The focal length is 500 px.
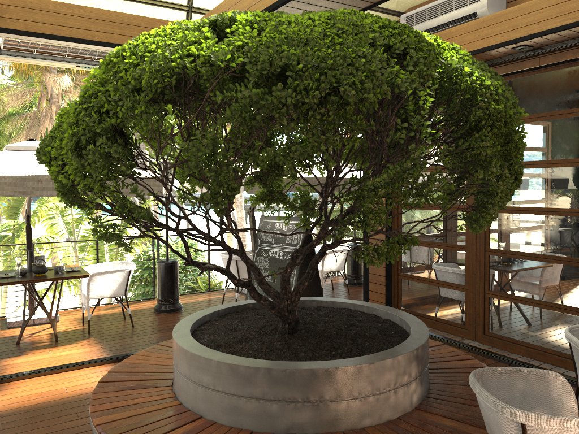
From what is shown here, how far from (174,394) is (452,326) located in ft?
12.3

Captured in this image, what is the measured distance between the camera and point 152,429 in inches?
99.1

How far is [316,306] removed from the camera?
12.8 feet

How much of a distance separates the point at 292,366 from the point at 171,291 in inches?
190

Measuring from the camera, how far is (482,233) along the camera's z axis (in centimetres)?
535

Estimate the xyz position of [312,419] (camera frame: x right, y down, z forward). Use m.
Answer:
(0.11, 1.04, 2.46)

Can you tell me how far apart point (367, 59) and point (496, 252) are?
3.92 metres

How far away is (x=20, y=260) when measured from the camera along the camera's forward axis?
561cm

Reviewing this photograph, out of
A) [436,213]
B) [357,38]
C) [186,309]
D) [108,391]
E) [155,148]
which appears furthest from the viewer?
[186,309]

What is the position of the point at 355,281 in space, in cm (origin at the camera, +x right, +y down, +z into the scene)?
(115, 130, 875)

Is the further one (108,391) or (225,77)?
(108,391)

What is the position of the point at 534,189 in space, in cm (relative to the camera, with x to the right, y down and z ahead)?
(238, -18, 486)

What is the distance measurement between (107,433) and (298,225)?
2.10 meters

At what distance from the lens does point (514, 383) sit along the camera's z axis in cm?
264

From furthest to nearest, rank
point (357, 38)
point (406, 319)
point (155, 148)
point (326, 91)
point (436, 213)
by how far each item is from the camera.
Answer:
point (436, 213), point (155, 148), point (406, 319), point (357, 38), point (326, 91)

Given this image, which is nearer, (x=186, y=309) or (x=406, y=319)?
(x=406, y=319)

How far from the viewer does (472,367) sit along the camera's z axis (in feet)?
11.0

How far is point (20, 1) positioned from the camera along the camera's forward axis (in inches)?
157

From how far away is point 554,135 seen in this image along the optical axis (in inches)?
184

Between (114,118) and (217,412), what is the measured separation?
1.56 m

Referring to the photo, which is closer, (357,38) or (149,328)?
(357,38)

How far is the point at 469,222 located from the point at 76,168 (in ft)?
6.33

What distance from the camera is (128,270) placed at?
6.15 m
